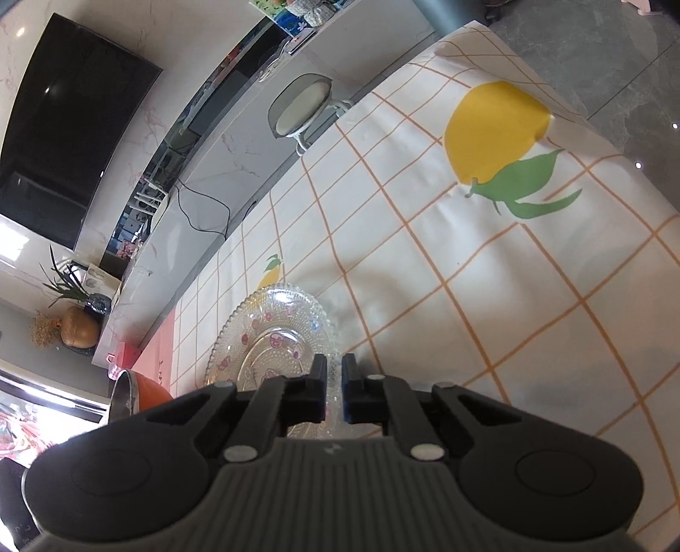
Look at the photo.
**Question:** How far into the scene is point (359,283), counting from the camera (centimeters)?
**Answer:** ~18 centimetres.

**Question:** How far into the scene is point (207,513), counting from the camera (centimeters)?
**Answer:** ~4 centimetres.

**Question:** How far into the scene is point (255,26), counting from the camera (centimeters)?
**Answer:** ~98 centimetres.

**Question:** How far into the scene is point (275,143), counting from the camera (centimeters)?
**Answer:** ~119 centimetres.

**Question:** How far into the scene is point (355,544), counting from the camera (centimeters)?
**Answer:** ~3 centimetres.

**Question:** How far into the scene is point (534,133), counting from the camera (centimeters)?
**Answer:** ~13 centimetres.

